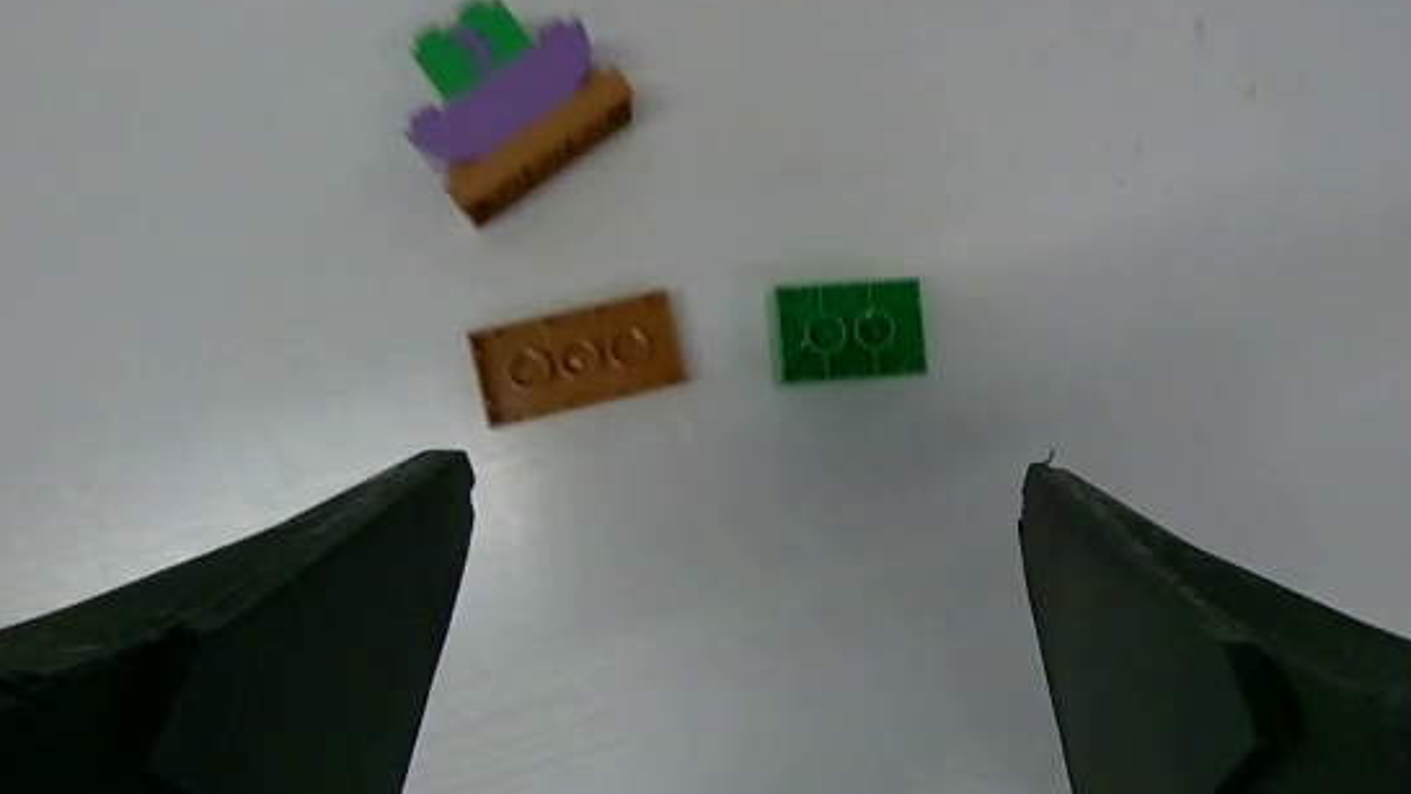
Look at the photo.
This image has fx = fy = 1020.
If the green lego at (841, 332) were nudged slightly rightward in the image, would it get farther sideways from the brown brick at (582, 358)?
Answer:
Yes
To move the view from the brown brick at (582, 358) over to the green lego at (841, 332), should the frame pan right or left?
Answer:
Right
